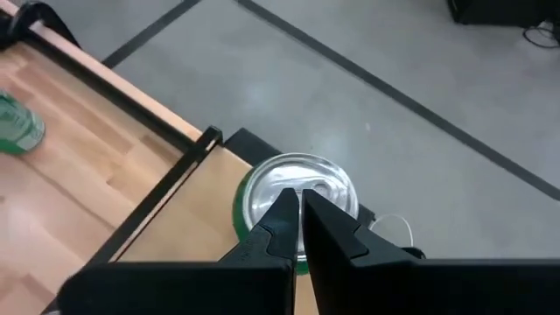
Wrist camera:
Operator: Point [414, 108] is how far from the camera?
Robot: 1.55 metres
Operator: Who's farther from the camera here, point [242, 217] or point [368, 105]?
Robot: point [368, 105]
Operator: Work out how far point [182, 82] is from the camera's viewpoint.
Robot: 1.47 metres
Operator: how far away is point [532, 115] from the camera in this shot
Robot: 1.61 metres
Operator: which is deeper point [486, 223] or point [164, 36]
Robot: point [164, 36]
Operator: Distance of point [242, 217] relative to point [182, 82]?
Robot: 1.48 metres
